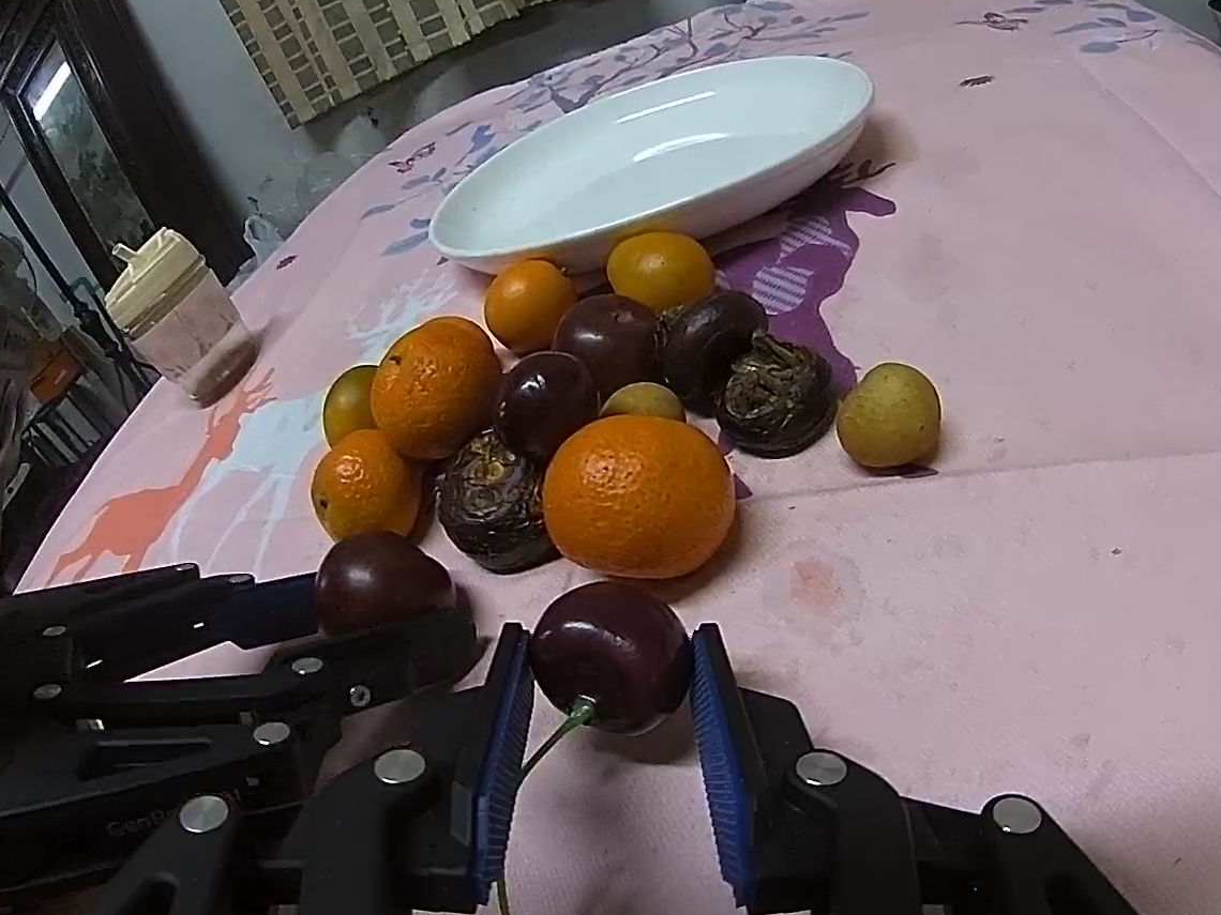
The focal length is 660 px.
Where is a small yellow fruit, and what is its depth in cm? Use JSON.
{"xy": [888, 413], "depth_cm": 14.9}
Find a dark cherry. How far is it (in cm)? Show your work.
Pixel: (609, 670)
Endpoints: (540, 618), (686, 692)
Apparent size = sqrt((686 - 540)^2 + (692 - 618)^2) = 164 px
Actual size: about 2.8 cm
Depth = focal length * actual size / apparent size = 660 * 2.8 / 164 = 11.3 cm
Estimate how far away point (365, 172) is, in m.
0.703
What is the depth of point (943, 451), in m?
0.157
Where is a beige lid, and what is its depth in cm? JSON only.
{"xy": [159, 272], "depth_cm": 35.4}
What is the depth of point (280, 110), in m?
1.281
